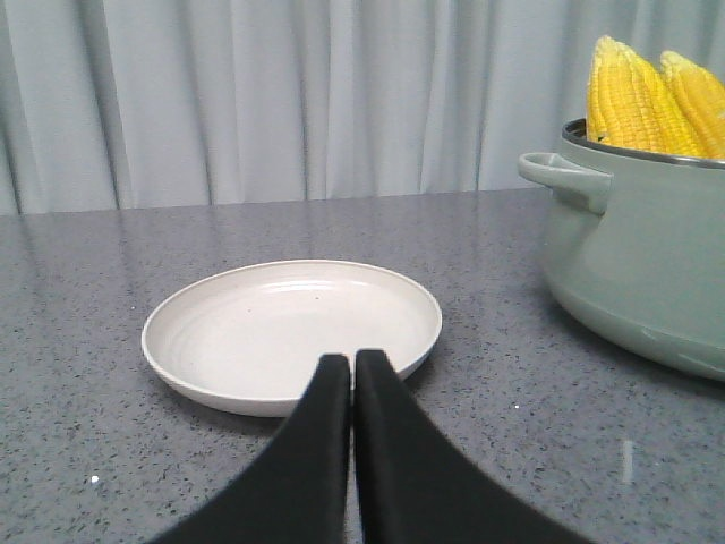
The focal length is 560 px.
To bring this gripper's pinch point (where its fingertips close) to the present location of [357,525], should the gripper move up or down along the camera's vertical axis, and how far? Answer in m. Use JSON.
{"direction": "down", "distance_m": 0.091}

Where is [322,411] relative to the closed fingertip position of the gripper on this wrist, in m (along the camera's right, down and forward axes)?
(-0.005, -0.004, -0.030)

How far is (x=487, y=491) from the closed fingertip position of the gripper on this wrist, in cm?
5.4

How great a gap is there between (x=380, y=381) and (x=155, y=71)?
0.692 m

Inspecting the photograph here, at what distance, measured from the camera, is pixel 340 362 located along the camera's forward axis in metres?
0.110

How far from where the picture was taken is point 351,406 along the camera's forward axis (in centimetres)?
9.8

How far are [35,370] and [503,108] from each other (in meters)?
0.633

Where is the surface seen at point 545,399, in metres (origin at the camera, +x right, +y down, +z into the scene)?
(0.116, 0.089, 0.334)

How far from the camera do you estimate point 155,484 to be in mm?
277

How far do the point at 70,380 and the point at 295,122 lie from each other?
18.50 inches

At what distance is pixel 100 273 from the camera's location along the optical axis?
1.785ft

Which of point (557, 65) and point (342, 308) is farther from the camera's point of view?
point (557, 65)

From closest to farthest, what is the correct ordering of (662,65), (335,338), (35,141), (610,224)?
(610,224) < (335,338) < (662,65) < (35,141)

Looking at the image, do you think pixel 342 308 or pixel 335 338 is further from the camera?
pixel 342 308

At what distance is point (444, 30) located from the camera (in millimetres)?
712

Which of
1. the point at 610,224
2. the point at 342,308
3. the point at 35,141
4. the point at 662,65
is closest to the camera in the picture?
the point at 610,224

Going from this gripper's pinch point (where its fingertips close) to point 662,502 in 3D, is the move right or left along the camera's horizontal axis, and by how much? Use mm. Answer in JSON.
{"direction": "right", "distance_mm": 143}

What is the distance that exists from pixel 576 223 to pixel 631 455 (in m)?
0.145

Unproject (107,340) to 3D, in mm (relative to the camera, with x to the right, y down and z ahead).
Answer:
(-178, 67, 415)

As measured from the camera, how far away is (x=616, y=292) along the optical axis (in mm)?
343

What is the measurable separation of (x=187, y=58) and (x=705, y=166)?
1.978 ft

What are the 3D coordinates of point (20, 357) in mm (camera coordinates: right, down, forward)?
(-229, 75, 396)

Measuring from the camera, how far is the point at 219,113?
29.22 inches

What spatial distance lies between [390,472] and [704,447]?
0.291 metres

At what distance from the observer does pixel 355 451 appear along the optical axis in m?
0.104

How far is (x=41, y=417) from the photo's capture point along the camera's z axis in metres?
0.331

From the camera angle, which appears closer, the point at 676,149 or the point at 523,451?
the point at 523,451
